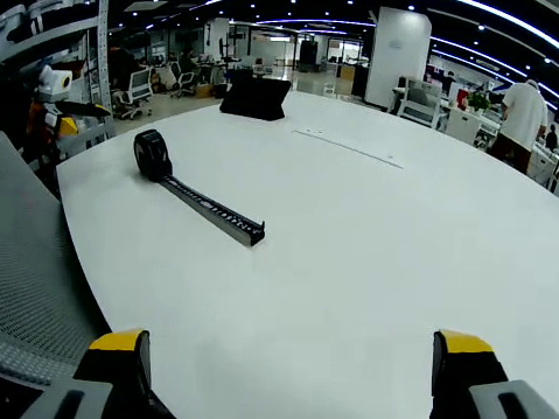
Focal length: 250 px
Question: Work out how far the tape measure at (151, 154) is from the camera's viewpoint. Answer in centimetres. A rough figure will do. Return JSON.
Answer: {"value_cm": 39}

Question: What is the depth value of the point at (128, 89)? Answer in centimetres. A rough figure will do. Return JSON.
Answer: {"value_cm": 290}

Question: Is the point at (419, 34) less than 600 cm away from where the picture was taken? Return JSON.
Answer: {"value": true}

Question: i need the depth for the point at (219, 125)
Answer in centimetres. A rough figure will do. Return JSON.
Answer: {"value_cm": 69}

